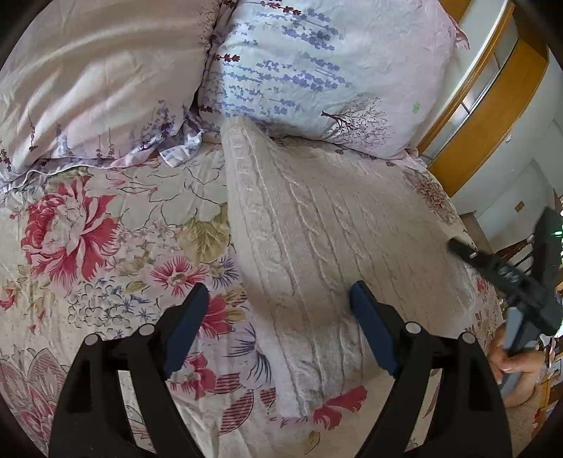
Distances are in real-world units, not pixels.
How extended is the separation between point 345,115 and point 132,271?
0.993ft

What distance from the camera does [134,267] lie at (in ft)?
0.42

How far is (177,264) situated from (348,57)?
281 mm

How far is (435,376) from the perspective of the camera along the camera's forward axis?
5.85 inches

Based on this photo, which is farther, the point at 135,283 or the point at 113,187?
the point at 113,187

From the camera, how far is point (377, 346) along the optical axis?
3.04 inches

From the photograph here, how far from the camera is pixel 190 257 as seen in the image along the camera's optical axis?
150 millimetres

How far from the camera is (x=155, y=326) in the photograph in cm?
7.0

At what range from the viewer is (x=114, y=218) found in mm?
141

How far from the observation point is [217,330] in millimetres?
128

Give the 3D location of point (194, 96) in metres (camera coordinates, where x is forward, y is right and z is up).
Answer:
(0.210, -0.103, 0.162)

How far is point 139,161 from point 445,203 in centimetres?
57.4

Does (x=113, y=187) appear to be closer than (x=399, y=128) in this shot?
Yes

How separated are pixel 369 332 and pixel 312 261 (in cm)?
5.0

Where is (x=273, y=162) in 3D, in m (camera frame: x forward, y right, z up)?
(0.163, -0.005, 0.053)

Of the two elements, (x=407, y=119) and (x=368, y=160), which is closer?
(x=407, y=119)

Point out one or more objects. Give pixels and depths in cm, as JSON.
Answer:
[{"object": "floral bedspread", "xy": [106, 247], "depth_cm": 12.6}, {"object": "lavender-printed pillow", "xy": [317, 70], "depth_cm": 19.8}]

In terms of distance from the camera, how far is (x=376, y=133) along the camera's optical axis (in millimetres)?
292
